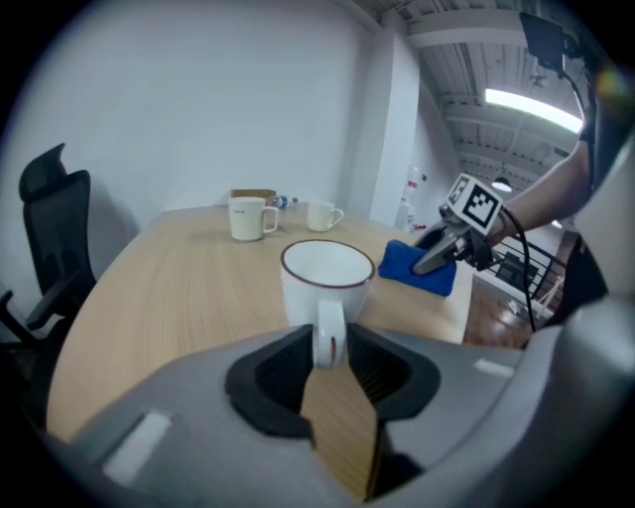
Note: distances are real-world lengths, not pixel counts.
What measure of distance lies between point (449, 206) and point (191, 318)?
43.2 cm

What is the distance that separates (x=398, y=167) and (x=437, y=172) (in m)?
2.49

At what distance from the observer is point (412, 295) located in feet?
0.80

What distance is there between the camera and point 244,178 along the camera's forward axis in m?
0.73

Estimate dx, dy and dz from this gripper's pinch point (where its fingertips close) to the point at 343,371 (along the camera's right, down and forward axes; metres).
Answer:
(0.012, 0.065, 0.014)

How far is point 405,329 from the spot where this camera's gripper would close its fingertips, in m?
0.13

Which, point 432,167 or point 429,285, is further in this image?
point 432,167

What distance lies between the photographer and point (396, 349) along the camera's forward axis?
66 millimetres

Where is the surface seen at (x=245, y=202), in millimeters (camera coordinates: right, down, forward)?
(-174, -110, 306)

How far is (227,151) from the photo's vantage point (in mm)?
615

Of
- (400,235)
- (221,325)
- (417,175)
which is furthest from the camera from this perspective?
(417,175)

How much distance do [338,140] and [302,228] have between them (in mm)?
909

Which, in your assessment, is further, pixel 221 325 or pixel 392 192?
pixel 392 192

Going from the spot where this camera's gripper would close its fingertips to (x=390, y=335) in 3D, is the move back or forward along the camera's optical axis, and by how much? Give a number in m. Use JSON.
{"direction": "back", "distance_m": 0.026}

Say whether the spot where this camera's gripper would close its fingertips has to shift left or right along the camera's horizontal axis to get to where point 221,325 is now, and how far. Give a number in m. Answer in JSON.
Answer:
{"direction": "left", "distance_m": 0.126}

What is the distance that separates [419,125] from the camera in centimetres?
166.5

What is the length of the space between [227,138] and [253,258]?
751mm

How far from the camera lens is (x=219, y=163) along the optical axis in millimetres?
619

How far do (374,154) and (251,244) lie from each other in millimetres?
1142

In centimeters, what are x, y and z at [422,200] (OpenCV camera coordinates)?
(195.2, -100.8, 256.1)

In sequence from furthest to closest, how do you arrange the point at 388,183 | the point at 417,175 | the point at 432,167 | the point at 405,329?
1. the point at 432,167
2. the point at 417,175
3. the point at 388,183
4. the point at 405,329

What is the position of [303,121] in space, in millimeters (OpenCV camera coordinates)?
(-126, -822, 763)

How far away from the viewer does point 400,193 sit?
1286 mm

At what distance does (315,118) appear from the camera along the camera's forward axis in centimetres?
79.4

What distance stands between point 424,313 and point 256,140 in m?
1.01

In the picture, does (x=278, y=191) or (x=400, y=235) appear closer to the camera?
(x=400, y=235)

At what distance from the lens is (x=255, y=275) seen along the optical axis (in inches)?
9.51
